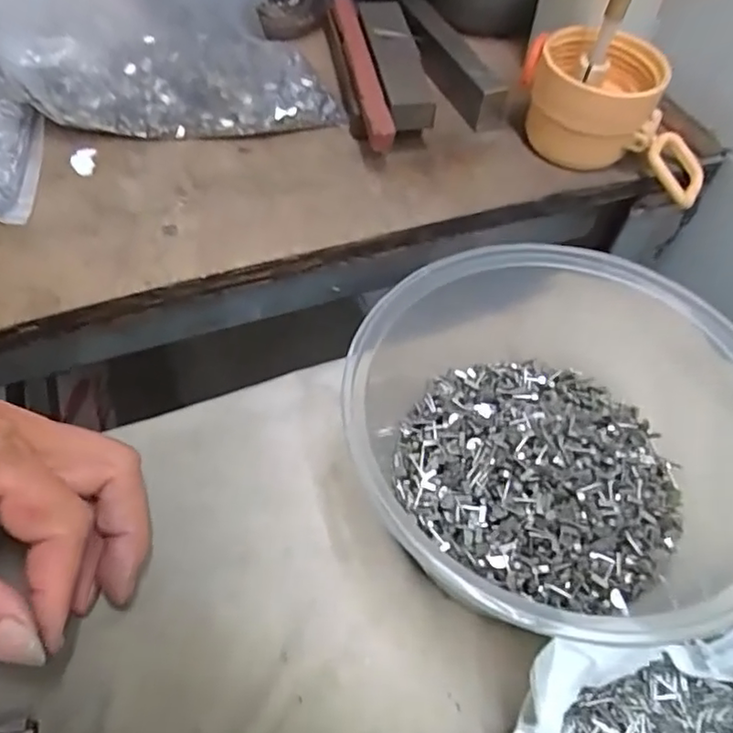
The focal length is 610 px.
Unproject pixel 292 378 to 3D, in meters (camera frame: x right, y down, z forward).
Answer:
(-0.035, 0.006, 0.288)

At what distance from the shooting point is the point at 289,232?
29.5 centimetres

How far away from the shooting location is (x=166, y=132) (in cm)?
33.1

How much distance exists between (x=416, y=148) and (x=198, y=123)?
12.0 cm

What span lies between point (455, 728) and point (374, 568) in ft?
0.191

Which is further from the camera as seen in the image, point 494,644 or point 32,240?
point 32,240

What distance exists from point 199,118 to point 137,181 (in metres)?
0.052

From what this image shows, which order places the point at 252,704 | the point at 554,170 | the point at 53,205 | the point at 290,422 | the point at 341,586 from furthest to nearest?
1. the point at 554,170
2. the point at 53,205
3. the point at 290,422
4. the point at 341,586
5. the point at 252,704

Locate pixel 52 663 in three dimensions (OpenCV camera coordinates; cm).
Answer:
(-10.6, 10.1, 20.6)

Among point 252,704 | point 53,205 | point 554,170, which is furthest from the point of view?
point 554,170

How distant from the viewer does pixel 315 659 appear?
0.208m

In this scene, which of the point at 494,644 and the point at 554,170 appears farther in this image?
the point at 554,170

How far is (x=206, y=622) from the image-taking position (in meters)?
0.218

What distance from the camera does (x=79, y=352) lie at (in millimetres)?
313

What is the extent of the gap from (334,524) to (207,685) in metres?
0.070

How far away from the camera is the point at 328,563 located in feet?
0.756

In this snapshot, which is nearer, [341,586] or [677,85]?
[341,586]

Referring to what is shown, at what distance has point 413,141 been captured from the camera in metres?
0.338

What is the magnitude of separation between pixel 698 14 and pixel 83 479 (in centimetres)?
37.3

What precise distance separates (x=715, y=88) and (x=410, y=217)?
0.194 metres

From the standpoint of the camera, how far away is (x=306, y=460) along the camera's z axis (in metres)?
0.255

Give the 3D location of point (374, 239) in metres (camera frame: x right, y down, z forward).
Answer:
(0.004, -0.062, 0.297)

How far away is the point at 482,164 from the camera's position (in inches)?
12.88
